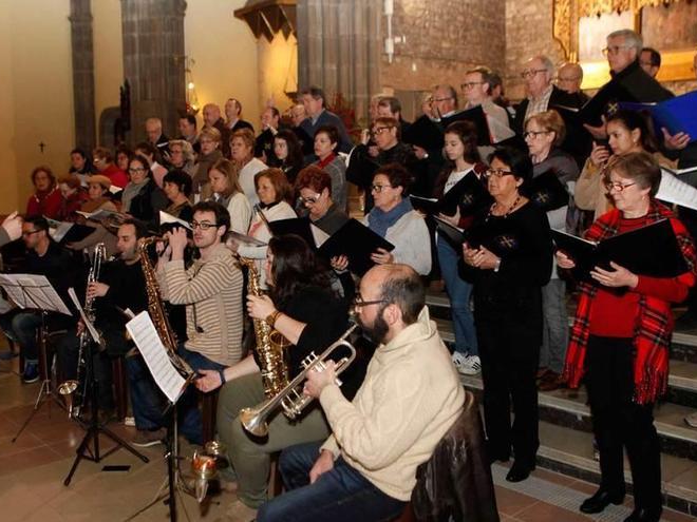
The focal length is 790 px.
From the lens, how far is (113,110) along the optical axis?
14.3 metres

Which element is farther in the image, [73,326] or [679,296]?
[73,326]

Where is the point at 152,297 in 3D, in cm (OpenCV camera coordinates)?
(-121, 23, 487)

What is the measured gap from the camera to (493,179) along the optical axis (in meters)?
4.30

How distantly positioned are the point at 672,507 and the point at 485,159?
2721 millimetres

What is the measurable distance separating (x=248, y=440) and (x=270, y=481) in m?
0.36

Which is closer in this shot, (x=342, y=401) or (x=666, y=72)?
(x=342, y=401)

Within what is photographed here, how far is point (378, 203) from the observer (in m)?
5.23

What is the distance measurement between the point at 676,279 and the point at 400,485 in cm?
161

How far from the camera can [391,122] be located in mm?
6377

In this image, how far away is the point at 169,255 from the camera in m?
4.99

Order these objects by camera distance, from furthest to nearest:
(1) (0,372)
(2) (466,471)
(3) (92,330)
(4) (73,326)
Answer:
(1) (0,372), (4) (73,326), (3) (92,330), (2) (466,471)

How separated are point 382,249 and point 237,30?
1177 centimetres

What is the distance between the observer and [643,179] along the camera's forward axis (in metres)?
3.57

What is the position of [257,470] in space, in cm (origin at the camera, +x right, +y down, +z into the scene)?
(-46, 106, 398)

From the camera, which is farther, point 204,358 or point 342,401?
point 204,358

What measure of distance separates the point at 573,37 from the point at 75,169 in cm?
879

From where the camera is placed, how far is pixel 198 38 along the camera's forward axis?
1471cm

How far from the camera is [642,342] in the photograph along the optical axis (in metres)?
3.63

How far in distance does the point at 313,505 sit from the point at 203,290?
2077 mm

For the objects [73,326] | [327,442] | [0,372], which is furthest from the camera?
[0,372]

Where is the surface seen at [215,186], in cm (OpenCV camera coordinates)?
(-106, -60, 630)

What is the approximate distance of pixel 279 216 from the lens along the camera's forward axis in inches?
227
